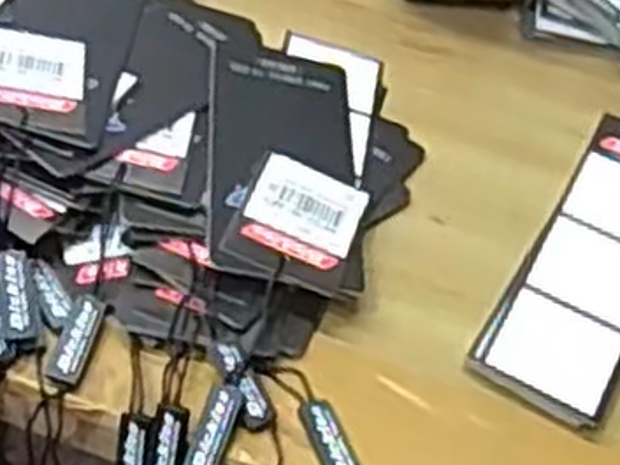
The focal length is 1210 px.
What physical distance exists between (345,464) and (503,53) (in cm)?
19.6

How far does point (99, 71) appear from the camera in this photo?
40.0 cm

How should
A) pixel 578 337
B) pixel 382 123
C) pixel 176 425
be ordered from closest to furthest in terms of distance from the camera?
pixel 176 425 < pixel 578 337 < pixel 382 123

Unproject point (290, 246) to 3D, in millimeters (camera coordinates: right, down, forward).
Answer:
(-6, 4, 372)

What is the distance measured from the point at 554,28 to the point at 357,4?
0.08m

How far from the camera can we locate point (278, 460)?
346 millimetres

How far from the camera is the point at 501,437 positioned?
36.2 centimetres

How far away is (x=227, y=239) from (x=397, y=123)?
98mm

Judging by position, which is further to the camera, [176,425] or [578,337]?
[578,337]

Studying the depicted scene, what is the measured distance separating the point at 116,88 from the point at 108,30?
3.1 centimetres

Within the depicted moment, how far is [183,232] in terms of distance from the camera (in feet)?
1.23

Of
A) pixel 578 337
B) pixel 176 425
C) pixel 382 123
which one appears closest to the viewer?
pixel 176 425

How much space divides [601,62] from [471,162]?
79mm

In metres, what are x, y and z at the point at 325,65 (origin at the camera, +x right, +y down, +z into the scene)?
(0.006, -0.061, 0.446)

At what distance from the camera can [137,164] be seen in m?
0.38

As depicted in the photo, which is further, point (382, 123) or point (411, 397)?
point (382, 123)

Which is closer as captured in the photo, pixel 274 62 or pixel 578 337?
pixel 578 337

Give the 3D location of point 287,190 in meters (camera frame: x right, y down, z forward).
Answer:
(-0.007, -0.014, 0.390)

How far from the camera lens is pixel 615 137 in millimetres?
429

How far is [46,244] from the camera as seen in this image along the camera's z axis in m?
0.37

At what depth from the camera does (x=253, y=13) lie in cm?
45.8

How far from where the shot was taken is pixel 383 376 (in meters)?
0.37

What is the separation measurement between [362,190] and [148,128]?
0.240 ft
